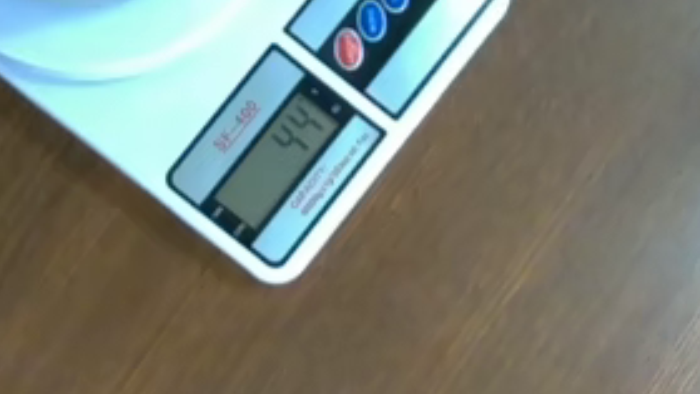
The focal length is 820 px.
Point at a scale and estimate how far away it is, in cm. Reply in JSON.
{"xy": [249, 81], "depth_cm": 31.1}
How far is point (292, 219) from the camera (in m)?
0.31
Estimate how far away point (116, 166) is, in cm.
31.0
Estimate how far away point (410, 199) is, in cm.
32.6
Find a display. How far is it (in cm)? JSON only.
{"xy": [272, 166], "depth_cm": 31.1}
